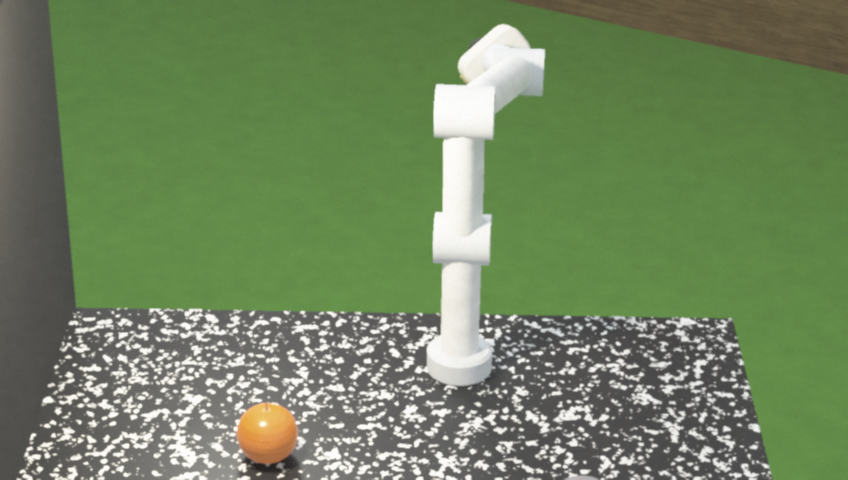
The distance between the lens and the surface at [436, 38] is 17.9 feet.
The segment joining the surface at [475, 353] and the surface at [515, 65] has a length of 1.3 feet.
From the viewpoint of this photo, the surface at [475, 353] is 8.0 feet away.
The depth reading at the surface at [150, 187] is 15.2 feet.
